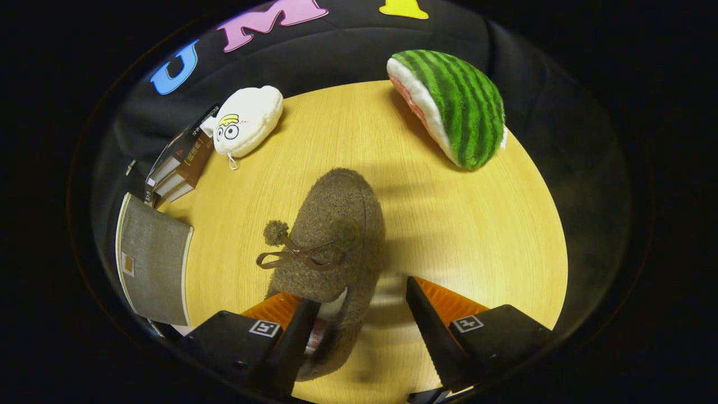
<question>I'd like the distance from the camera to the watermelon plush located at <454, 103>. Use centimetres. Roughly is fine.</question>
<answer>16</answer>
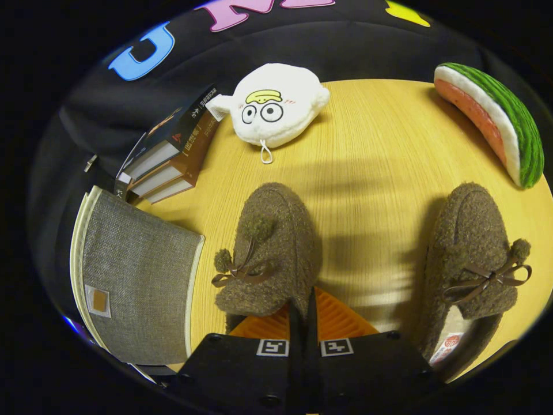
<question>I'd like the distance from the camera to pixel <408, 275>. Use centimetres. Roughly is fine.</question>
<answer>14</answer>
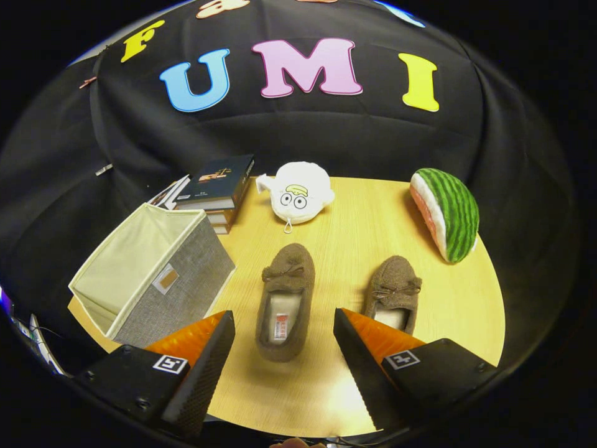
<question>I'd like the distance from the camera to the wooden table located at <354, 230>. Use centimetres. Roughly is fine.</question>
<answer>48</answer>
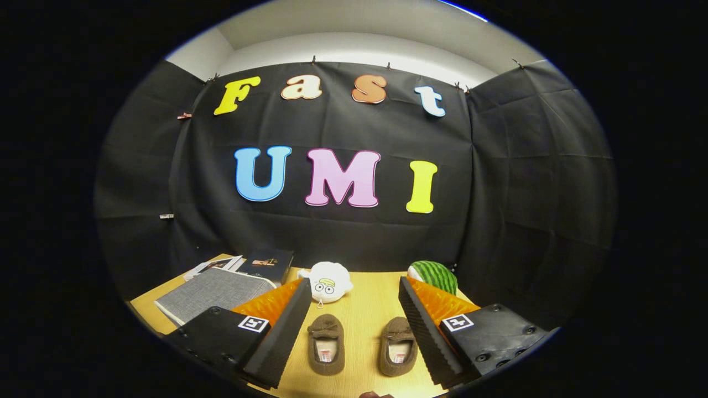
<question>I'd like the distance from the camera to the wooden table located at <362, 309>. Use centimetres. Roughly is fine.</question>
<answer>50</answer>
